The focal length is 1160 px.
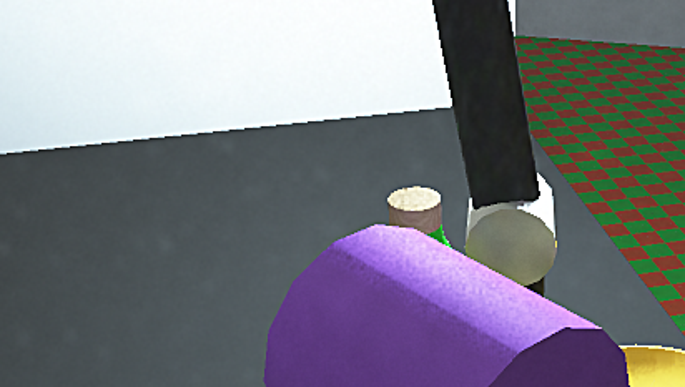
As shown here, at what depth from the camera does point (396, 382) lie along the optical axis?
0.380 m

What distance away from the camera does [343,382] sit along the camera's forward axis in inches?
15.58

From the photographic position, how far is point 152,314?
116.3cm

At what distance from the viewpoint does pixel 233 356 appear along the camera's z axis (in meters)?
1.087

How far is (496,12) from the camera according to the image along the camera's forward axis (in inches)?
33.45
